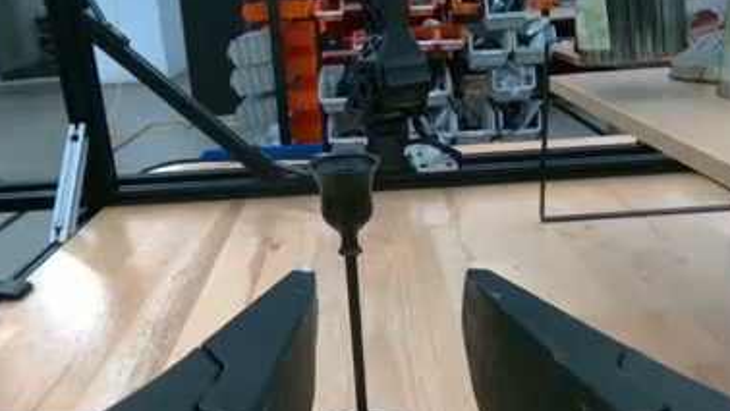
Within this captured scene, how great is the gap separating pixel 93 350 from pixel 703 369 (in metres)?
0.42

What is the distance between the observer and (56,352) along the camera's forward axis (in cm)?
45.5

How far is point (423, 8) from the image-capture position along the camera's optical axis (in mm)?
2310

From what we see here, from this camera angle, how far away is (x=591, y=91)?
0.52 m

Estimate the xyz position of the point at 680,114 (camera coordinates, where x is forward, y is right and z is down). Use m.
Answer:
(0.421, 0.207, -0.060)

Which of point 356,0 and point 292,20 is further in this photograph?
point 292,20

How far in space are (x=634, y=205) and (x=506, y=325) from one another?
64.4 cm

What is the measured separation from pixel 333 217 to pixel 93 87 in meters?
0.55

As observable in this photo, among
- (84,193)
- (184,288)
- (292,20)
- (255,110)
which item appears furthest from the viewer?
(255,110)

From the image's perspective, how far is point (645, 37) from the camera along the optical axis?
18.08 inches

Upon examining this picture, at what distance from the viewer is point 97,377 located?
0.42 metres

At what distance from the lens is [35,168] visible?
9.220 ft

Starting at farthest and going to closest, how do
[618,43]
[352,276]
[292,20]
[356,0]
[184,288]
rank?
[292,20] → [356,0] → [184,288] → [618,43] → [352,276]

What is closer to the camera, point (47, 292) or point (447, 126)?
point (47, 292)

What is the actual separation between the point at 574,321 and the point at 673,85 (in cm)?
49.3

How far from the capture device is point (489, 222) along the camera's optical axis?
650mm

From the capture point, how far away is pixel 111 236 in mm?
673

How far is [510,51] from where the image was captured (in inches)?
89.41

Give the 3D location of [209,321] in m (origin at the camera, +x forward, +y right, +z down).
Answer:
(0.488, -0.123, 0.091)

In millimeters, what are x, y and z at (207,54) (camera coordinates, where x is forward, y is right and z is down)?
(4036, -1043, -994)

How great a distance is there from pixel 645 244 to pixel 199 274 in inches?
16.09

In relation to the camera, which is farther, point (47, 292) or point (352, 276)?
point (47, 292)

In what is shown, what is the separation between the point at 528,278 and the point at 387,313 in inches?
5.02
